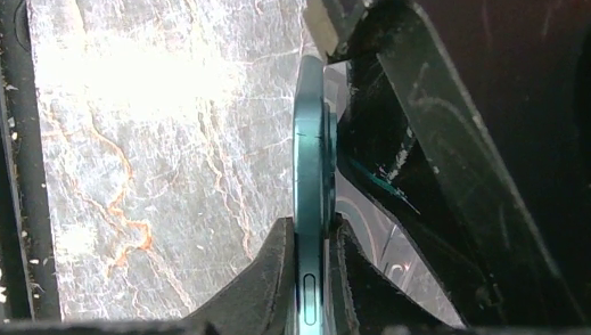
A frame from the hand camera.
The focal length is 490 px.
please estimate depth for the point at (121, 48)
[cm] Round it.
18cm
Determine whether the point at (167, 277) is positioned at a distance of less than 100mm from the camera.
no
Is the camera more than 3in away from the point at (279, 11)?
yes
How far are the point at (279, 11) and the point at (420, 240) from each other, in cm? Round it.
10cm
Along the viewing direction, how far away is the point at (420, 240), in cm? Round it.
12cm
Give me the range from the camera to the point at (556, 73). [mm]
56mm
